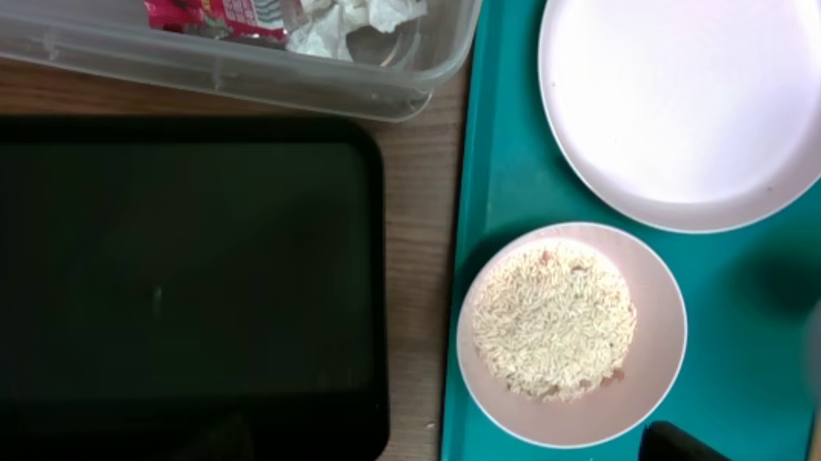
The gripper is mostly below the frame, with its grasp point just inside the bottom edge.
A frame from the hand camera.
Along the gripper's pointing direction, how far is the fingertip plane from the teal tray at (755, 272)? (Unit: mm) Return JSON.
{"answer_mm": 203}

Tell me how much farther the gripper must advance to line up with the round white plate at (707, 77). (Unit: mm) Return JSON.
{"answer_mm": 231}

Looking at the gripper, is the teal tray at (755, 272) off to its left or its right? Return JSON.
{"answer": "right"}

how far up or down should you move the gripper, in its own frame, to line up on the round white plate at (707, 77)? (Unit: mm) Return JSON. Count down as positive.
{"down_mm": -44}

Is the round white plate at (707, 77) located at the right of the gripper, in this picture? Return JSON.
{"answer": true}

